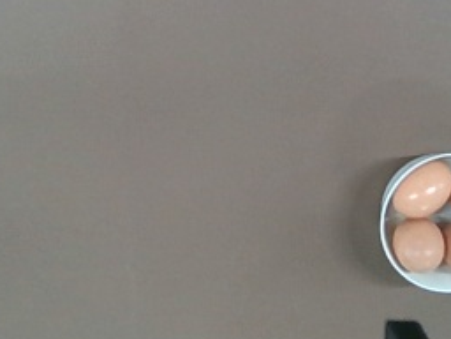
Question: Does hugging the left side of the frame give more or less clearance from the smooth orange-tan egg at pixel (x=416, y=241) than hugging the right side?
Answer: more

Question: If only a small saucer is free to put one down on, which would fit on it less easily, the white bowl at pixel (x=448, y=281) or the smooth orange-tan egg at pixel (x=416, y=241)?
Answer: the white bowl

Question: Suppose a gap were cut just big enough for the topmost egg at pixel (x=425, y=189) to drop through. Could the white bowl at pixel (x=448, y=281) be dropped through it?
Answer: no

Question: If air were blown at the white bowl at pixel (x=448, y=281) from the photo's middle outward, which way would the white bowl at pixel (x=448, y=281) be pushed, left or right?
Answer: right

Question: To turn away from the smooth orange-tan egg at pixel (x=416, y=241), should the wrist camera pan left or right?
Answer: left

